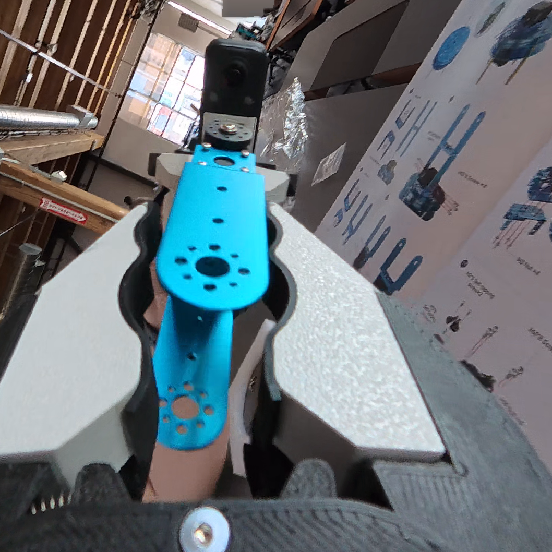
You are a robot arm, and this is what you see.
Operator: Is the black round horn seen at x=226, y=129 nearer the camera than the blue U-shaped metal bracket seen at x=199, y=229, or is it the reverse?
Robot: blue U-shaped metal bracket
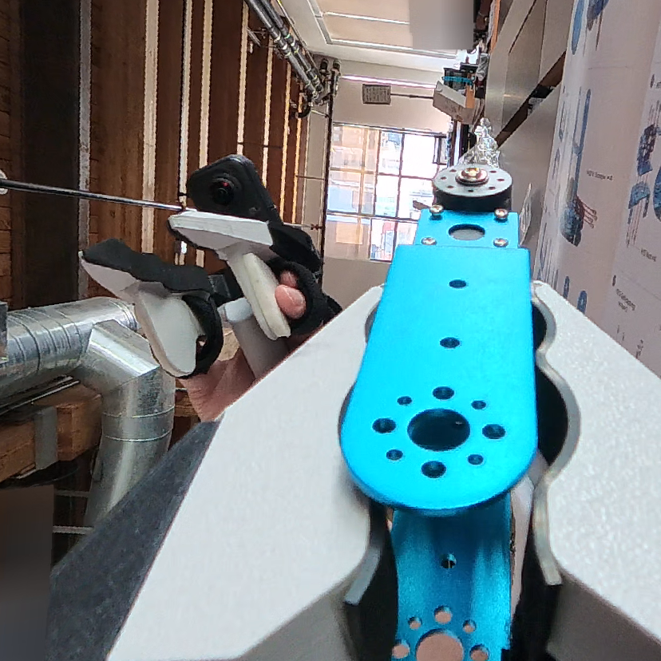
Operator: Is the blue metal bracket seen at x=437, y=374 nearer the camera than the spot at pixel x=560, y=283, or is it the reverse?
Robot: blue metal bracket seen at x=437, y=374
